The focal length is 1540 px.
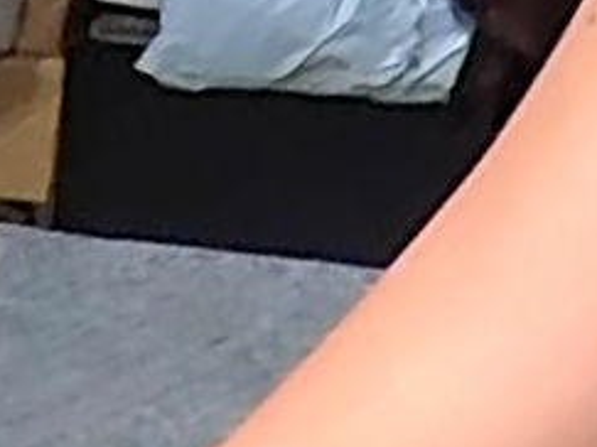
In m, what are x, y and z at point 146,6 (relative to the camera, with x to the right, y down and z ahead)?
(-0.158, -0.226, 1.593)

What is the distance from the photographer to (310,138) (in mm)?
1537

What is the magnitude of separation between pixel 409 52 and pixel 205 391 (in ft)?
3.098

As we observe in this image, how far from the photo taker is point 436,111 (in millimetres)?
1582

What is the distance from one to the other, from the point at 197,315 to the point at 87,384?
0.219 ft

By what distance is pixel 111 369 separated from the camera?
67.0cm

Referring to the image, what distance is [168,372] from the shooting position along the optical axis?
0.674 meters

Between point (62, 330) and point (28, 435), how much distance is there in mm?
64

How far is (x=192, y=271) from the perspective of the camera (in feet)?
2.384

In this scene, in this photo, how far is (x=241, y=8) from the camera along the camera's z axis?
5.066 ft

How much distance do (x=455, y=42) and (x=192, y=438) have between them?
0.982m

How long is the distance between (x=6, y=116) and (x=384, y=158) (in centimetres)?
40.6

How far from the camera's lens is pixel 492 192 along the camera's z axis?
34.3 cm

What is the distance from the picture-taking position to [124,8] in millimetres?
1589

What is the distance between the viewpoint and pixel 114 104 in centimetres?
154.6

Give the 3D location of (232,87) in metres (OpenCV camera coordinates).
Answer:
(-0.068, -0.139, 1.572)

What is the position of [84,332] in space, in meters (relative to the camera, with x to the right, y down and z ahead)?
(-0.095, 0.049, 0.684)

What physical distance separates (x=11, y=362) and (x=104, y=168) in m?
0.860
